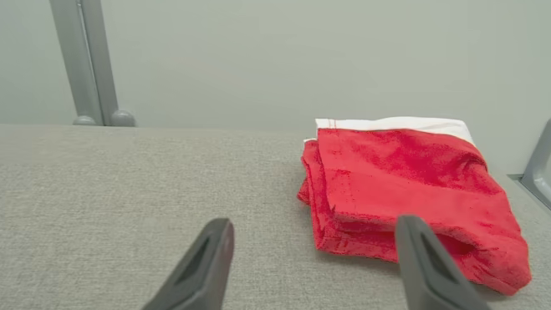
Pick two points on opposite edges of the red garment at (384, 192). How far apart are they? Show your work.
True size ≈ 15.4 cm
Endpoints: (307, 174), (516, 224)
Apparent size = sqrt((516 - 307)^2 + (224 - 174)^2) = 215 px
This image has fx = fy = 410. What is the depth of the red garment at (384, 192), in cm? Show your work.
Depth = focal length * true size / apparent size = 410 * 15.4 / 215 = 29.4 cm
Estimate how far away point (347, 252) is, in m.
0.27
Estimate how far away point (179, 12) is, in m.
0.65
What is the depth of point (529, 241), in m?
0.33
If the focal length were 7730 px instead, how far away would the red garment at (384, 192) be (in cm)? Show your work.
Depth = focal length * true size / apparent size = 7730 * 15.4 / 215 = 553.7 cm
